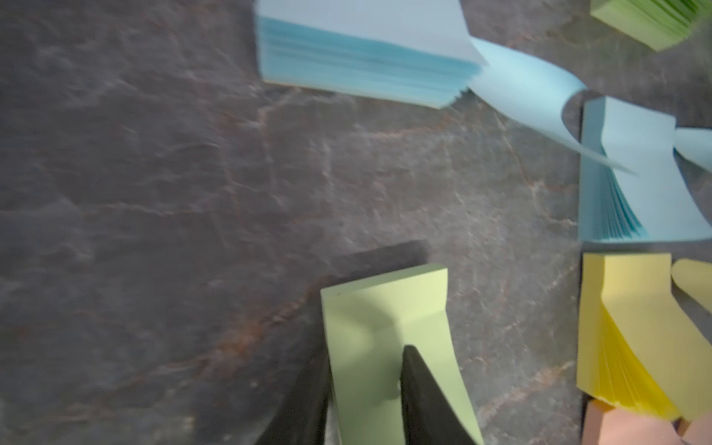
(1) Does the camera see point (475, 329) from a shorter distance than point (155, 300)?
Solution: no
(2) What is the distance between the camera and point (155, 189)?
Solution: 0.080m
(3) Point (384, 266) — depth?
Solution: 0.107m
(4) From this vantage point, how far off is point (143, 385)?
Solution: 0.079m
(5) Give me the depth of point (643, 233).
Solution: 0.125m
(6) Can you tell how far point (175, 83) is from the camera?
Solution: 0.081m
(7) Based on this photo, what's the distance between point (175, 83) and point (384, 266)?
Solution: 0.096m
